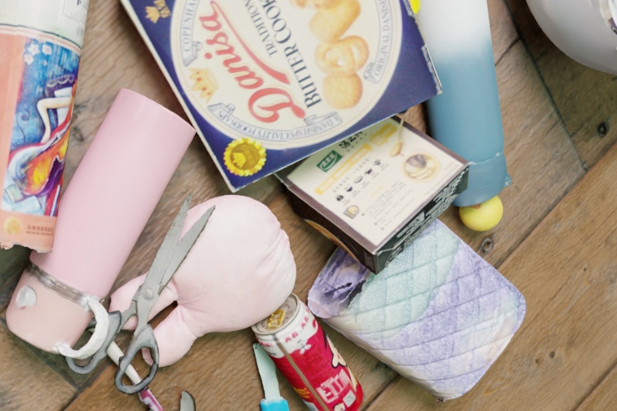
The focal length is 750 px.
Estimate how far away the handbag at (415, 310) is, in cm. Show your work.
Opposite edges: (335, 249), (493, 362)
Real span across the view ≈ 18.5 cm
Apparent span = √((493 − 335)² + (362 − 249)²) = 194 px
Distance from the camera = focal length × real span ÷ apparent span = 750 × 18.5 ÷ 194 = 71.5 cm
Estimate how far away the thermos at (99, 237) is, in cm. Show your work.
Opposite edges: (159, 103), (29, 344)
Real span across the view ≈ 20.4 cm
Apparent span = √((159 − 29)² + (344 − 103)²) = 274 px
Distance from the camera = focal length × real span ÷ apparent span = 750 × 20.4 ÷ 274 = 55.8 cm
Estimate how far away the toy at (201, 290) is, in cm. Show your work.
Opposite edges: (154, 333), (280, 224)
Real span across the view ≈ 13.9 cm
Apparent span = √((280 − 154)² + (333 − 224)²) = 167 px
Distance from the camera = focal length × real span ÷ apparent span = 750 × 13.9 ÷ 167 = 62.4 cm
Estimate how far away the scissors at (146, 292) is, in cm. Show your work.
Opposite edges: (214, 206), (85, 374)
Real span across the view ≈ 16.6 cm
Apparent span = √((214 − 85)² + (374 − 206)²) = 212 px
Distance from the camera = focal length × real span ÷ apparent span = 750 × 16.6 ÷ 212 = 58.7 cm
